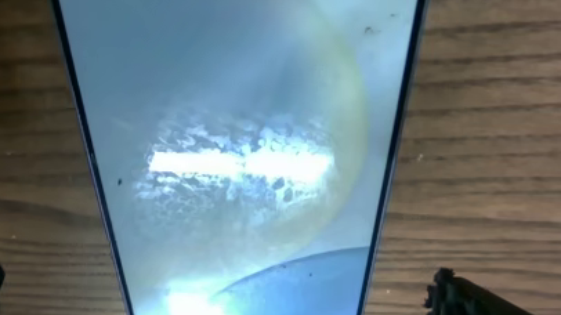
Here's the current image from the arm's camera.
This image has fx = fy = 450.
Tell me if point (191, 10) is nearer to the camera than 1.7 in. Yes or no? No
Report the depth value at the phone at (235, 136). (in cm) 10.7 cm
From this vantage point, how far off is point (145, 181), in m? 0.111 m
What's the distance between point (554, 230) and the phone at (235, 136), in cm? 10.8 cm
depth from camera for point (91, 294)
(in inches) 5.7 in
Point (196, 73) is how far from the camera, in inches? 3.8 in
